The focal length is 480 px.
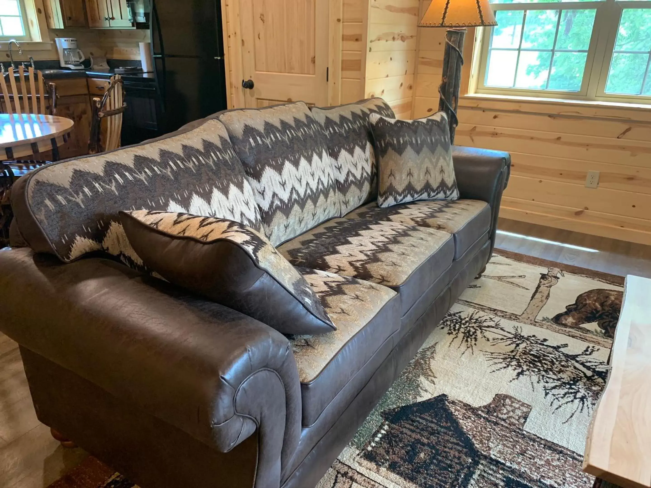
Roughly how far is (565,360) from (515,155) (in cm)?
196

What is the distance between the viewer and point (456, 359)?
6.63ft

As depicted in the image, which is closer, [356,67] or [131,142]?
[356,67]

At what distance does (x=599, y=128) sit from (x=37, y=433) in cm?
351

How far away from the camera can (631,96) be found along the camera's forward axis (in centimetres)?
312

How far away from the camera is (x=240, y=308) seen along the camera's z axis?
1.07m

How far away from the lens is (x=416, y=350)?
186 cm

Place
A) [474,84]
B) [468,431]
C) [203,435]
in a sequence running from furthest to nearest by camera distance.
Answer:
[474,84] > [468,431] > [203,435]

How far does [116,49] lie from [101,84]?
861 millimetres

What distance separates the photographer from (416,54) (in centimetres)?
373

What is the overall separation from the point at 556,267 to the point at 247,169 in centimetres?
206

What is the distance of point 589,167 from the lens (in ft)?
10.8

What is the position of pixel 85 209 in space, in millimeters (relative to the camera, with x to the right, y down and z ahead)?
(-618, -88, 1228)

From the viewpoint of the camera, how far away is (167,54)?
3.94m

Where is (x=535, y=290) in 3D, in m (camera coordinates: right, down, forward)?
(1.15, 0.25, 2.62)

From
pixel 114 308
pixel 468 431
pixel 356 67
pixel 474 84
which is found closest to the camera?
pixel 114 308

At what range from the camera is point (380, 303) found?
4.93 ft

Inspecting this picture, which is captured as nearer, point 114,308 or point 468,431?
point 114,308

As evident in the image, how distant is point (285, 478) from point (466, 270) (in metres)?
1.46

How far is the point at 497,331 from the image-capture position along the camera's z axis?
7.34 ft

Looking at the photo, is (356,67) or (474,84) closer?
(356,67)

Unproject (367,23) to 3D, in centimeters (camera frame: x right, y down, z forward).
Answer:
(26, -135, 293)

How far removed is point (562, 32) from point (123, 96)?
2940 mm
